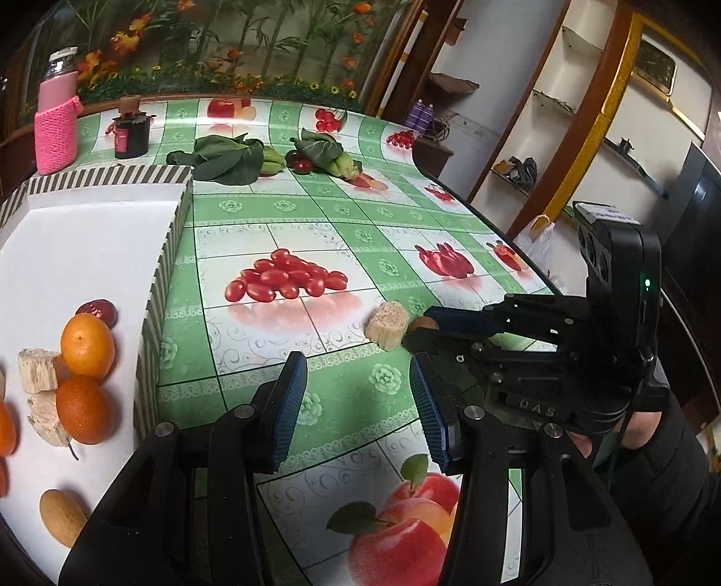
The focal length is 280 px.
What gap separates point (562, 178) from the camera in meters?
0.884

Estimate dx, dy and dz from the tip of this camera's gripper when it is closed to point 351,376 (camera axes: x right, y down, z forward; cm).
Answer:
(-0.3, 1.1, 2.1)

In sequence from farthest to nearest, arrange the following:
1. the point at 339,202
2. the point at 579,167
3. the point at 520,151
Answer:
the point at 520,151, the point at 579,167, the point at 339,202

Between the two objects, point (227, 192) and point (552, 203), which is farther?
point (552, 203)

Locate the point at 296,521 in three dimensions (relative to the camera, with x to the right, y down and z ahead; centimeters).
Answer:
(-2.5, 9.4, 8.5)

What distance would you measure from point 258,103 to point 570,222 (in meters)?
1.298

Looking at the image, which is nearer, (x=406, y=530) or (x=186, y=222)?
(x=406, y=530)

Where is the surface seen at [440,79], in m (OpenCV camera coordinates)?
(0.445, -1.152, 1.101)

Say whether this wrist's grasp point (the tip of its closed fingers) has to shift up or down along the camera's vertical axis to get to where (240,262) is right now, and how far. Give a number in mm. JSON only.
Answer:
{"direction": "up", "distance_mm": 58}

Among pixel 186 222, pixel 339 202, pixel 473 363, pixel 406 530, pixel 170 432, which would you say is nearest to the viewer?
pixel 170 432

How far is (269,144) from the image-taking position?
1.270ft

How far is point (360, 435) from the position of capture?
0.127 metres

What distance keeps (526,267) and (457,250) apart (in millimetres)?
165

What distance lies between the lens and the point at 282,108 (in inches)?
15.40

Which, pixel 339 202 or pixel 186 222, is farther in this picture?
pixel 339 202

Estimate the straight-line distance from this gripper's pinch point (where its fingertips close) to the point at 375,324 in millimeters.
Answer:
44

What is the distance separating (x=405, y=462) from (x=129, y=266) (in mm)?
205

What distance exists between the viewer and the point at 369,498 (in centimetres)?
10.3

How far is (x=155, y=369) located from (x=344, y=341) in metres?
0.109

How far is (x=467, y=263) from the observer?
0.313 m

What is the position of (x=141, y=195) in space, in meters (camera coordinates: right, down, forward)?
(-0.190, -0.088, 0.178)

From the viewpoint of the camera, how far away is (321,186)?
325 mm

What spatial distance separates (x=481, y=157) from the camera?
129.4cm

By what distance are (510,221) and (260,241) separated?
4.331 ft

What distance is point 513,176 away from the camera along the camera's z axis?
3.486 ft

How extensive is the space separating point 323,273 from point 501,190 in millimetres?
1312

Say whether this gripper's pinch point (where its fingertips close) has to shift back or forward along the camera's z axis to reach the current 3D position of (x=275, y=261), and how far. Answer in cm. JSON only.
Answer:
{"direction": "forward", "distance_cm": 6.5}
